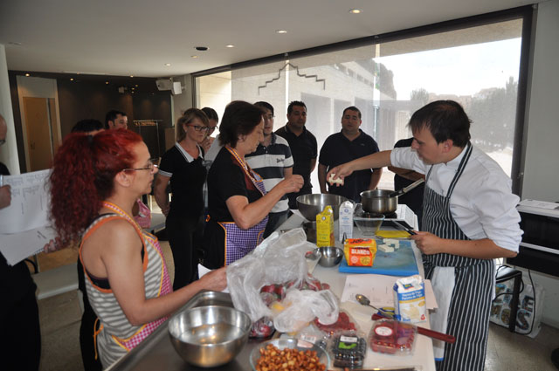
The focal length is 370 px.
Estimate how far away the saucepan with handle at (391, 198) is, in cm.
205.1
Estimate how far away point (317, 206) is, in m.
2.27
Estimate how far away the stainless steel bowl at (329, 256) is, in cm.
164.7
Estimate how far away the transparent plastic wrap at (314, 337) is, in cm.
105.0
